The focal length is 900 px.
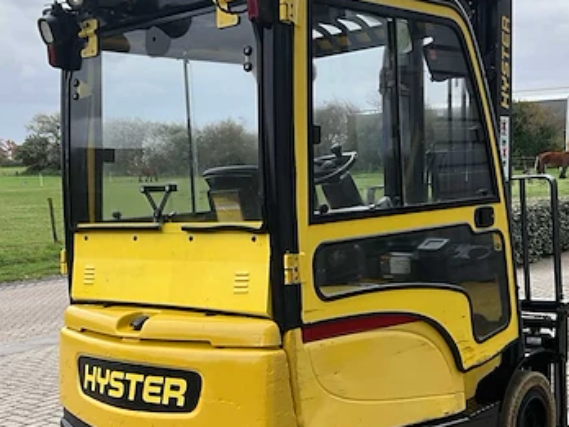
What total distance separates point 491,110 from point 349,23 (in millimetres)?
1101

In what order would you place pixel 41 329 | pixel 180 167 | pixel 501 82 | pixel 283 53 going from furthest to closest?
pixel 41 329, pixel 501 82, pixel 180 167, pixel 283 53

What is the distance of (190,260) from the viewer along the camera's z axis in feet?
11.5

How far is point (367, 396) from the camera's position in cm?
356

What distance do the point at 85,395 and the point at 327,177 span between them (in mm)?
1357

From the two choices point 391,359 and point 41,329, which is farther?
point 41,329

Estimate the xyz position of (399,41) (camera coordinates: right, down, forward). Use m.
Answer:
(0.49, -0.72, 3.88)

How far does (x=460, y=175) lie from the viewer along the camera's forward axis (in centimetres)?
421

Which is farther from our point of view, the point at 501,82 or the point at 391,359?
the point at 501,82

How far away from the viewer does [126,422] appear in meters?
3.46

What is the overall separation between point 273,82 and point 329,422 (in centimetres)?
129

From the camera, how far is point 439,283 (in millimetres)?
3957

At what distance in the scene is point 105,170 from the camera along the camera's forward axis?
162 inches

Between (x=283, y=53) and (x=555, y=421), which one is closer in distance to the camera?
(x=283, y=53)

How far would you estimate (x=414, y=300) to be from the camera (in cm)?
380

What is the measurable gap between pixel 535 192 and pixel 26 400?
2159cm

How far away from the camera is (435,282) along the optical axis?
3942mm

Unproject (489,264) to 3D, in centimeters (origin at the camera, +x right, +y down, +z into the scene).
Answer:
(100, 25, 439)

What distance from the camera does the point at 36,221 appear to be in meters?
27.3

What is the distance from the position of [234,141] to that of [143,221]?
59 centimetres

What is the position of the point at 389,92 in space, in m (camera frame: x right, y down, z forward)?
(0.45, -0.51, 3.87)

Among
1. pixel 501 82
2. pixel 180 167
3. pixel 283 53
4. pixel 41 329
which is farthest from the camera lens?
pixel 41 329

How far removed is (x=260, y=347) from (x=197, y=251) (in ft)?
1.73
